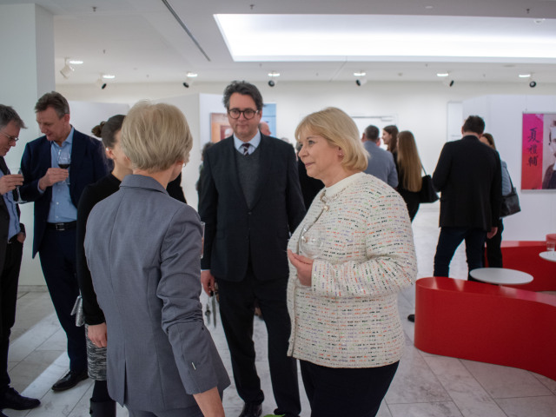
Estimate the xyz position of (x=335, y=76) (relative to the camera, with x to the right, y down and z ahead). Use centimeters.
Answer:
(149, -340, 1186)

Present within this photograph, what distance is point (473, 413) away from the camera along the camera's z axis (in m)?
2.81

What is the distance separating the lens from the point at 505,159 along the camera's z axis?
793 cm

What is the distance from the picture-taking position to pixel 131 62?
10030 mm

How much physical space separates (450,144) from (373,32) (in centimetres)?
538

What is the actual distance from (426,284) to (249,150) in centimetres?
200

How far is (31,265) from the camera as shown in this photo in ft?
18.1

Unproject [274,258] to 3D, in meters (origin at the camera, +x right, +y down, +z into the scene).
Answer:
(-0.02, 0.27, 2.49)

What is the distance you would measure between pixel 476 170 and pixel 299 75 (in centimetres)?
785

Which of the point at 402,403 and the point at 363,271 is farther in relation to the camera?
the point at 402,403

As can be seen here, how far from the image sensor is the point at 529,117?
25.6ft

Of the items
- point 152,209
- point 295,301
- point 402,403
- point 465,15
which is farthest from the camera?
point 465,15

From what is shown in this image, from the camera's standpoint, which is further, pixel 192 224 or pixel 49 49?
pixel 49 49

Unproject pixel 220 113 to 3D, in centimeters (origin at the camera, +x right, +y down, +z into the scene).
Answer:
(-124, -204, 981)

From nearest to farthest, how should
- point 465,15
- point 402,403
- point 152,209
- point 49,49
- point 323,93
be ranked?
1. point 152,209
2. point 402,403
3. point 49,49
4. point 465,15
5. point 323,93

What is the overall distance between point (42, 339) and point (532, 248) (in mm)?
5405

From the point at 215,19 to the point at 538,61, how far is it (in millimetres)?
7434

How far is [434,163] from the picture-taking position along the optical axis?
13250mm

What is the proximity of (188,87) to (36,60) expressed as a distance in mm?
7545

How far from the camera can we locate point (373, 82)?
1290 centimetres

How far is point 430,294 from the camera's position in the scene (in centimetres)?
359

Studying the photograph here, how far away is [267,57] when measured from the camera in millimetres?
9537

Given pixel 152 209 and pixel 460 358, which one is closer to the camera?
pixel 152 209
